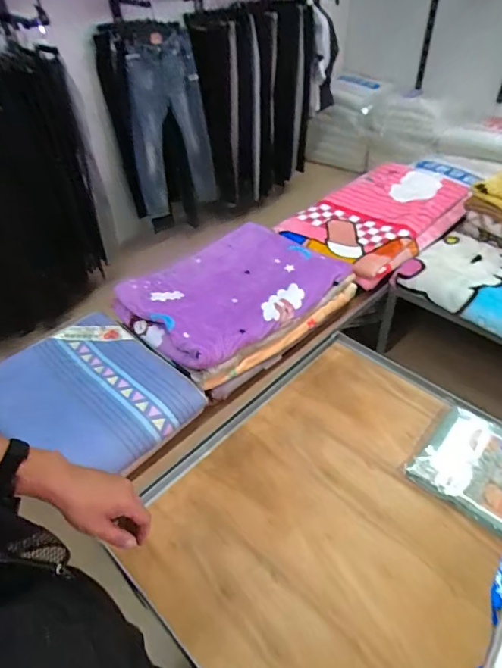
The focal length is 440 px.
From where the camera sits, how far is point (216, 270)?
1429mm

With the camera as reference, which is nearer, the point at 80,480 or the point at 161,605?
the point at 80,480

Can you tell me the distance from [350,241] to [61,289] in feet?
4.545

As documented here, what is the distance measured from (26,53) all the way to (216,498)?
5.052 feet

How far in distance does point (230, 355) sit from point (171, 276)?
366 mm

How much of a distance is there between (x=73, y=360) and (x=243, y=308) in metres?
0.502

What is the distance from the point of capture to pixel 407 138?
8.489 feet

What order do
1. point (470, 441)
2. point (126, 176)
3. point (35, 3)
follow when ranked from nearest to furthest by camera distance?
point (470, 441) → point (35, 3) → point (126, 176)

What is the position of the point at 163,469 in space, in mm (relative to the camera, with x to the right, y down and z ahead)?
(-223, 347, 1112)

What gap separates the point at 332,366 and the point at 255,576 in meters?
0.641

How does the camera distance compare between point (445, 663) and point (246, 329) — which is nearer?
point (445, 663)

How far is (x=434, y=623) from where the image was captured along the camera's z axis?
0.879 metres

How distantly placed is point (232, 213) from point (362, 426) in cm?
186.0

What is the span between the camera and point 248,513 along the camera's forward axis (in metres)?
1.067

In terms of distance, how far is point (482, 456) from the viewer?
42.72 inches

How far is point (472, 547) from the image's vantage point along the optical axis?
0.958 m

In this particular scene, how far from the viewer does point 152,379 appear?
1.196 meters

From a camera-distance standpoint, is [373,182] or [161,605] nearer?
[161,605]

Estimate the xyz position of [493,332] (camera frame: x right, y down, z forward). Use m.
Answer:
(0.770, -0.004, 1.385)

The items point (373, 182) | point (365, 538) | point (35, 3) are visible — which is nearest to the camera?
point (365, 538)

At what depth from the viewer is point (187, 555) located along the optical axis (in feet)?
3.188

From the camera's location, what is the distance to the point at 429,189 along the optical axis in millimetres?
1845

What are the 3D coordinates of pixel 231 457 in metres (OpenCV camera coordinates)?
(-0.051, 0.325, 1.149)
